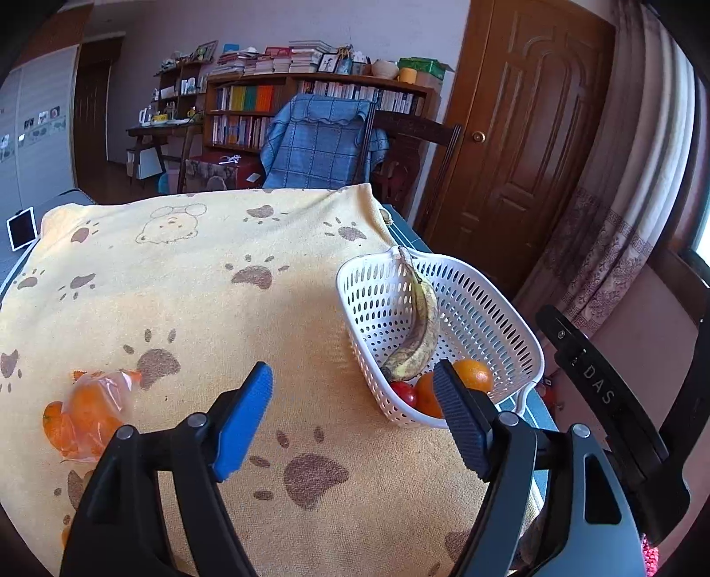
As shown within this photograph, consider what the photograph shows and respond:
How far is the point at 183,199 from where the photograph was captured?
0.38m

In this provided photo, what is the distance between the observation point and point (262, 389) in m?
0.10

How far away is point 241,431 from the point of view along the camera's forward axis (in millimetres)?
77

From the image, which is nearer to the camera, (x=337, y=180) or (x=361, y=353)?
(x=361, y=353)

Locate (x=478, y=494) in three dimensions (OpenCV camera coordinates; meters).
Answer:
(0.101, 0.163, 0.158)

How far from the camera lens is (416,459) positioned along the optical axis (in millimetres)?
181

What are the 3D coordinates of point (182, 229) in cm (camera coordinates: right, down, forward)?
(-25.0, -9.3, 33.7)

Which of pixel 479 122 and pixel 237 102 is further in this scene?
pixel 237 102

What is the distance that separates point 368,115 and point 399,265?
1054 mm

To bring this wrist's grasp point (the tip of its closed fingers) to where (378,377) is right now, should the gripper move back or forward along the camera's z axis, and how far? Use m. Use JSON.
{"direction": "forward", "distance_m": 0.020}

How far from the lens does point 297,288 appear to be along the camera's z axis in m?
0.29

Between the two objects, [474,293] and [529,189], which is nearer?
[474,293]

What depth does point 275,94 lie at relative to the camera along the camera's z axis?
1.35m

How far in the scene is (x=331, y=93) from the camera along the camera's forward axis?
3.989 feet

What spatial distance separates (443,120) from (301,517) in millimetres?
1609

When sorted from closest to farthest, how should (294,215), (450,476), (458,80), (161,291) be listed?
(450,476), (161,291), (294,215), (458,80)

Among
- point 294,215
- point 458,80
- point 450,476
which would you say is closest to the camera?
point 450,476

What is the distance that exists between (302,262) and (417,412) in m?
0.23

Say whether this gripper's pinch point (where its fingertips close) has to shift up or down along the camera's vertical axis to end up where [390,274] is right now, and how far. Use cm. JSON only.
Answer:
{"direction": "up", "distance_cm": 5.2}

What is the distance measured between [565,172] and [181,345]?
1.68 metres

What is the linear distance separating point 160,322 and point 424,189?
4.858 ft

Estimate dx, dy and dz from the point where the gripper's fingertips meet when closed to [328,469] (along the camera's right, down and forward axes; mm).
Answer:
(-17, 91, 34)

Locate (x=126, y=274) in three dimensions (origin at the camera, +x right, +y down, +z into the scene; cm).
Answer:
(-27.3, -2.2, 24.5)

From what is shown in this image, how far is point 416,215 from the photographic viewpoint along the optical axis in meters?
1.50

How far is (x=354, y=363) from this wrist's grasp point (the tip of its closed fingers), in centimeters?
11.5

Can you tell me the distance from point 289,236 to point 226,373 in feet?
0.71

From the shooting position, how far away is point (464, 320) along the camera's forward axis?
0.28 m
